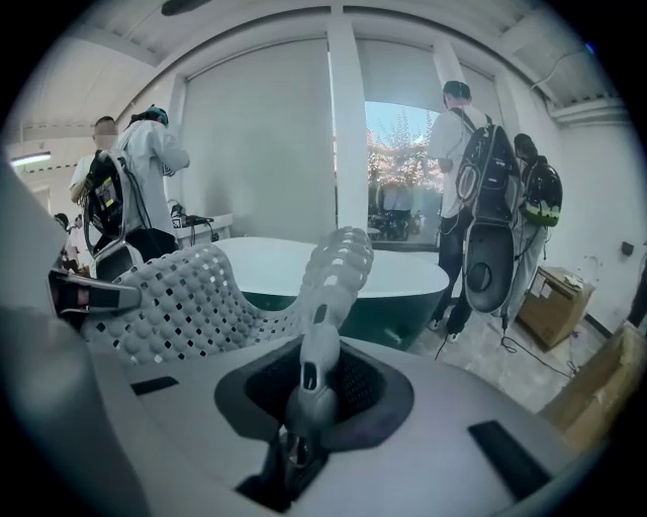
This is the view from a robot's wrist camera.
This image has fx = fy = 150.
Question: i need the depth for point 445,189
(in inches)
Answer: 27.0

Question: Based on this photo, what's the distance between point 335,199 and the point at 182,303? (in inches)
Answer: 43.6

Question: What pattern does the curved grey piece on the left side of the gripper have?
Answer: It has a grid of small holes across its surface.

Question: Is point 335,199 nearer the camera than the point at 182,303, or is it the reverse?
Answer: point at 182,303

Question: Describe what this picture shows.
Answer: A wide fisheye view past a grey gripper shows a white room with a bathtub, a few people wearing backpack-like gear, cardboard boxes and a large window with a partly open view outside.

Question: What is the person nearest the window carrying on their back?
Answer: A dark backpack

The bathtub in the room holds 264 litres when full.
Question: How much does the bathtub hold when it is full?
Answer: It holds 264 litres.

